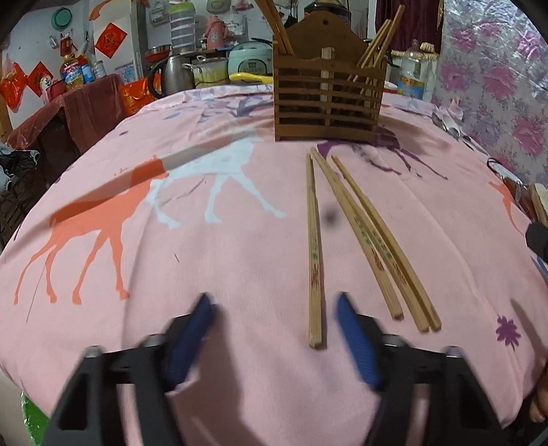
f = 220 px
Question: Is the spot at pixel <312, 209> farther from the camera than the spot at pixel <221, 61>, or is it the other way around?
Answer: spot at pixel <221, 61>

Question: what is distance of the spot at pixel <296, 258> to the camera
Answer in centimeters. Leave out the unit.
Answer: 14

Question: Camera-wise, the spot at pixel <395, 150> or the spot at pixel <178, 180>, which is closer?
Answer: spot at pixel <178, 180>

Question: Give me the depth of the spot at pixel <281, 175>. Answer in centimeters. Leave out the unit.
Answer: 22

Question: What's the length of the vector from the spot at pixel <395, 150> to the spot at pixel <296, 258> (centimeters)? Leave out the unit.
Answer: 25

